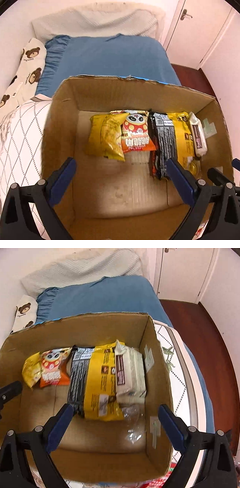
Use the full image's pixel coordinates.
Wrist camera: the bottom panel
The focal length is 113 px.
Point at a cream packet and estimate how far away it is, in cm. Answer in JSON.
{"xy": [130, 372], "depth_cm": 19.0}
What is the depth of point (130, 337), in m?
0.210
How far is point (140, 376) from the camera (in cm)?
20.0
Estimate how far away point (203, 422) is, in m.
0.188
